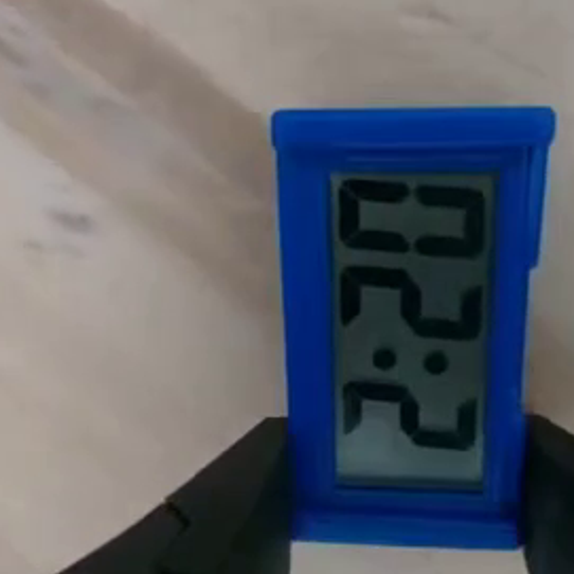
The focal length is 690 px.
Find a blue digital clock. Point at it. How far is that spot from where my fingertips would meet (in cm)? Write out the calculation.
Where the fingertips would meet: pixel (402, 445), depth ≈ 10.9 cm
Blue digital clock: pixel (411, 185), depth ≈ 8.6 cm
Forward = object depth − fingertip depth = 8.6 − 10.9 = -2.3 cm
Right of the fingertips ≈ -0.1 cm
Down from the fingertips ≈ -3.6 cm
Distance = √(forward² + right² + down²) = √((-2.3)² + (-0.1)² + (-3.6)²) = 4.3 cm
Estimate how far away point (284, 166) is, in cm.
8.6
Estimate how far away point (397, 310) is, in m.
0.09
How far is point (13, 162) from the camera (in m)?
0.11
